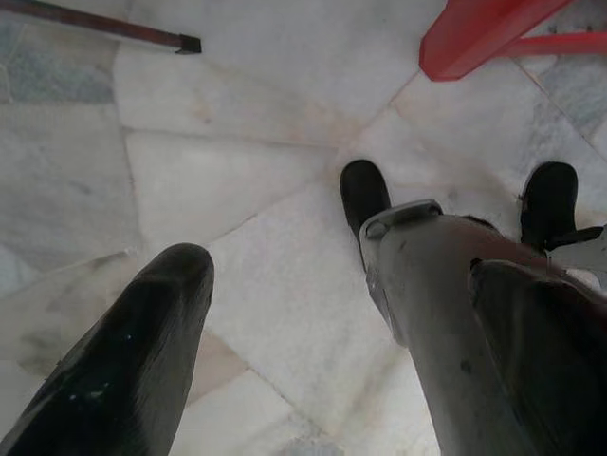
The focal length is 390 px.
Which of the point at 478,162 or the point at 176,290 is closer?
the point at 176,290

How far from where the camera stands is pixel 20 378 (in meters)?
0.68

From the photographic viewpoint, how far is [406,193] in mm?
608

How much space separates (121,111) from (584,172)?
724 mm

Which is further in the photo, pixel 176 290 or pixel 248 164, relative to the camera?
pixel 248 164

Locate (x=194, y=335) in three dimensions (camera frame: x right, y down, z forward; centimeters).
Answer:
(-2.6, 2.6, 9.0)

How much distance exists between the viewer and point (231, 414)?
674 mm

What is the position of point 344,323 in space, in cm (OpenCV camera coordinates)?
(6.5, 16.3, 63.9)

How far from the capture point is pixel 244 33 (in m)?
0.57

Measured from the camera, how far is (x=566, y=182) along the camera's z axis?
22.51 inches

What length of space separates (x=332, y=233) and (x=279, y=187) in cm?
11.2

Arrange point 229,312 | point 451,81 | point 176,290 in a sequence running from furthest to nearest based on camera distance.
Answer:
point 229,312 > point 451,81 > point 176,290

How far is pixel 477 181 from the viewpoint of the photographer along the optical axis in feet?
1.97

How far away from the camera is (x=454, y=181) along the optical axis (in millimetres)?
602

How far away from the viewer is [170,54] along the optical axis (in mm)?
580

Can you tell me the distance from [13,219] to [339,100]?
0.57 meters

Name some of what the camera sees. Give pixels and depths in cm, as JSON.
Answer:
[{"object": "marble floor", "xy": [238, 171], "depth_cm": 60.9}]

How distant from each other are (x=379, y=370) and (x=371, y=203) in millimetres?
289
